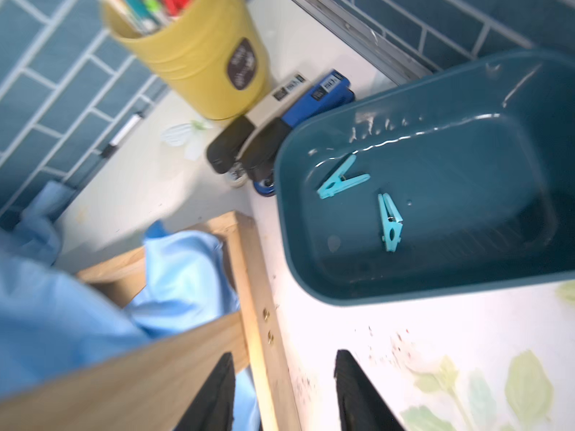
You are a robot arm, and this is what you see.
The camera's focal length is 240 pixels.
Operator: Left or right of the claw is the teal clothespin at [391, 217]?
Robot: right
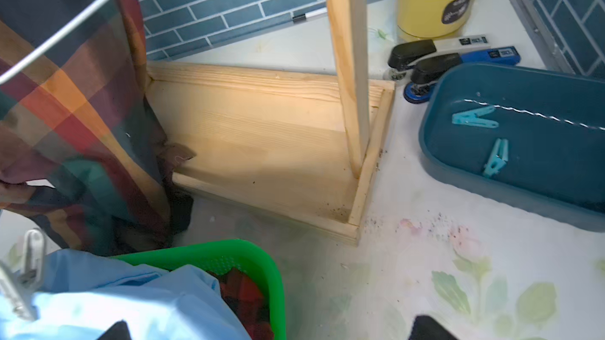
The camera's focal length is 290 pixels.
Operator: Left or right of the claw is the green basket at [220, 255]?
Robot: left
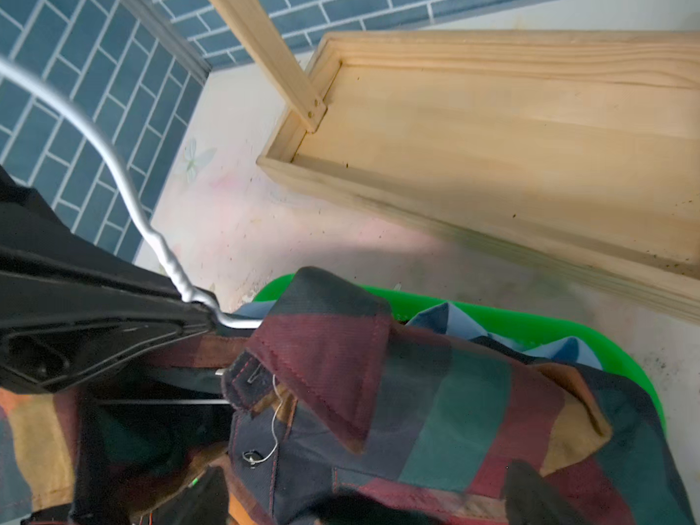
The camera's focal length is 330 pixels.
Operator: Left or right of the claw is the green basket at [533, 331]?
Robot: right
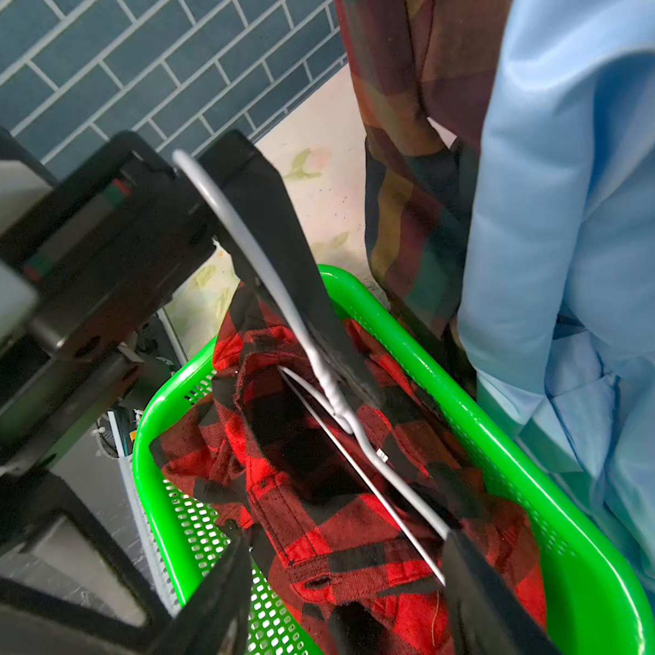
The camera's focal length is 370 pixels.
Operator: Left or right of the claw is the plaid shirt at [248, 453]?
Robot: left
